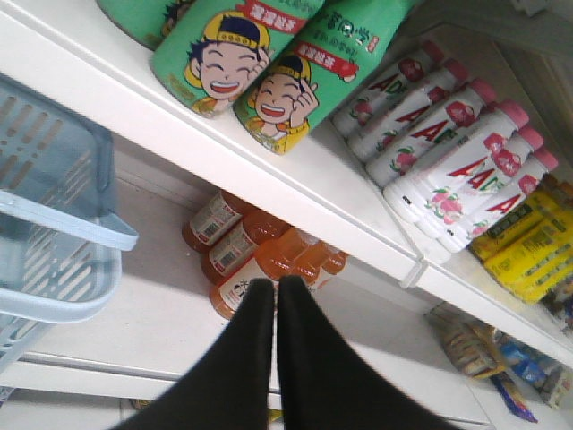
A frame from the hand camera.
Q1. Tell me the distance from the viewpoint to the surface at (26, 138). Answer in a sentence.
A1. In this image, the depth of the surface at (26, 138) is roughly 48.9 centimetres.

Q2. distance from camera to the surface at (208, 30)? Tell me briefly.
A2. The camera depth at the surface at (208, 30) is 28.6 centimetres.

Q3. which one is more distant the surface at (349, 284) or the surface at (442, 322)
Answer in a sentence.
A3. Comparing the surface at (442, 322) and the surface at (349, 284), the more distant object is the surface at (442, 322).

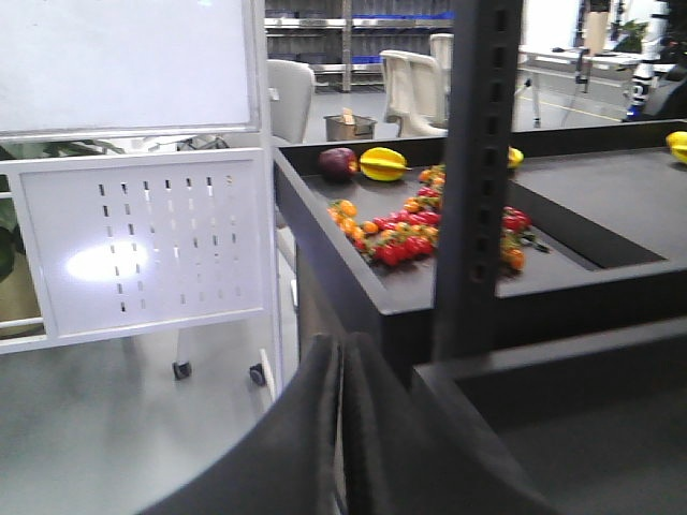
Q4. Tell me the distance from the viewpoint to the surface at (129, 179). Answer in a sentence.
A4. In this image, the depth of the surface at (129, 179) is roughly 104.8 centimetres.

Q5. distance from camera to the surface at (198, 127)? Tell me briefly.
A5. The camera depth at the surface at (198, 127) is 105.5 centimetres.

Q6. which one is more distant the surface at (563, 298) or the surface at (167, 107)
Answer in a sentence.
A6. Comparing the surface at (167, 107) and the surface at (563, 298), the more distant object is the surface at (167, 107).

